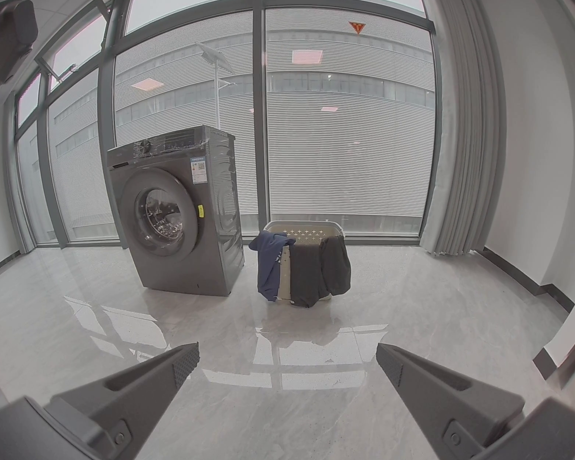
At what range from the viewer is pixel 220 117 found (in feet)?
4.383

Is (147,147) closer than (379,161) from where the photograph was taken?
Yes

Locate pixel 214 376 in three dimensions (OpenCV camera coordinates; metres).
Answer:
(-0.258, 0.515, 0.538)

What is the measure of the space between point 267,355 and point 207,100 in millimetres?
1724

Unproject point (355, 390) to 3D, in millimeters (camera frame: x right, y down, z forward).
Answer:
(230, 526, 484)

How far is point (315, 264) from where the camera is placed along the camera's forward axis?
2.681 feet

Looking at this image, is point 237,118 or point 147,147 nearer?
point 147,147

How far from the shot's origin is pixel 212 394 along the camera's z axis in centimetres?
46.8

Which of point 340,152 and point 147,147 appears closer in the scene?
point 147,147

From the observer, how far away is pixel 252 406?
441 millimetres

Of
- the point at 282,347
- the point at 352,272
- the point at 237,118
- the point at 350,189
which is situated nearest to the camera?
the point at 282,347

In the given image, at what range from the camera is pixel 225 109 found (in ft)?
4.314

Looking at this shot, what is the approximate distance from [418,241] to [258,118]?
1.702 metres

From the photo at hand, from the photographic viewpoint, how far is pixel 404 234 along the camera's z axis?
5.456 ft

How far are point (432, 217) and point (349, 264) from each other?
109.2 cm

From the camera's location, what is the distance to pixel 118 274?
1.137m

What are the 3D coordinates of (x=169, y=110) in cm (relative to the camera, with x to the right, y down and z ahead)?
(-96.6, -102.0, 130.7)

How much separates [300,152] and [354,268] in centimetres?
95.2

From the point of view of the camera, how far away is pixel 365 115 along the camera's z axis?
1.343 m

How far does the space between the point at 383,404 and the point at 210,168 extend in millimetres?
1078

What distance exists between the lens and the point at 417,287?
100.7cm

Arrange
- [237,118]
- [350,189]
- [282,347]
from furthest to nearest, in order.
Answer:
[350,189], [237,118], [282,347]

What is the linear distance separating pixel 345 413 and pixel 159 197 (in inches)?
44.95
